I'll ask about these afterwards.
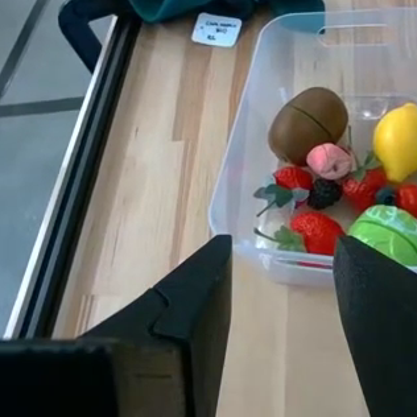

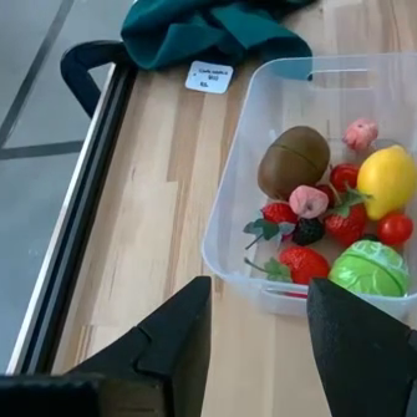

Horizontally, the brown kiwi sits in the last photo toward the right.
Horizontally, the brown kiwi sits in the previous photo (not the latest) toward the right.
